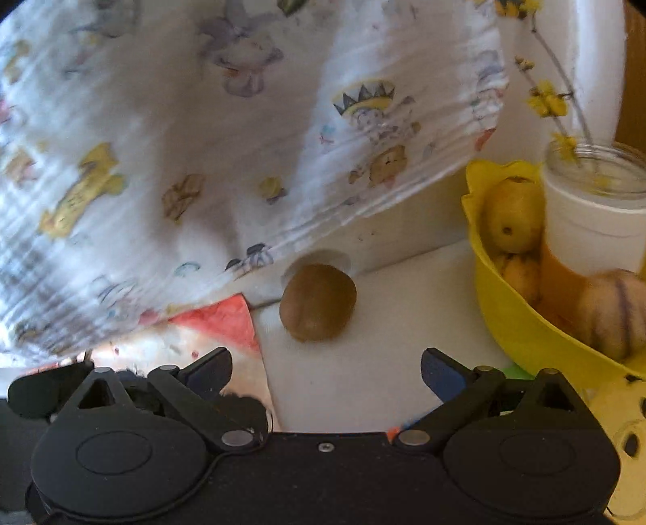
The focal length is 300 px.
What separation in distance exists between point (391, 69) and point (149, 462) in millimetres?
190

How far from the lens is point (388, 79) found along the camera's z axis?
0.139 m

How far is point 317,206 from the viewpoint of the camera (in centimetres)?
18.9

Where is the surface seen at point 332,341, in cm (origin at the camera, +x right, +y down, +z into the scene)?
(0.5, 5.0, 23.8)

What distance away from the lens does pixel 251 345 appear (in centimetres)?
24.5

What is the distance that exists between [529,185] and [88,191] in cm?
27.5

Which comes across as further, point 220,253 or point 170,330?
point 170,330

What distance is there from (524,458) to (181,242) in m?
0.195

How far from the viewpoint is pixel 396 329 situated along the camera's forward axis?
0.236 metres

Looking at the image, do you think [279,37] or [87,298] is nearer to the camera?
[279,37]

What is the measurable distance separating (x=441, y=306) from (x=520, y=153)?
155 millimetres

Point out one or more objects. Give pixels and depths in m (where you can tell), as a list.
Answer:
- striped fruit (613, 311)
- glass jar (594, 201)
- brown kiwi (318, 302): 0.220 m
- yellow bowl (508, 327): 0.165 m
- printed white cloth (226, 133): 0.147 m
- yellowish fruit (514, 215): 0.176 m

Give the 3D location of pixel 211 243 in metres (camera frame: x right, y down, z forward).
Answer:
(-0.076, -0.023, 0.189)

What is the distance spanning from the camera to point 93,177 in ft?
0.362

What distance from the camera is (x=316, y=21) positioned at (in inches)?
4.53

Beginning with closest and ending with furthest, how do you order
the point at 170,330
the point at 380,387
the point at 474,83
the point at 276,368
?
1. the point at 474,83
2. the point at 380,387
3. the point at 276,368
4. the point at 170,330

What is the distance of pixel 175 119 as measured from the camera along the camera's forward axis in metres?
0.121

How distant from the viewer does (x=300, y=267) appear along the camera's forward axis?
0.248 metres
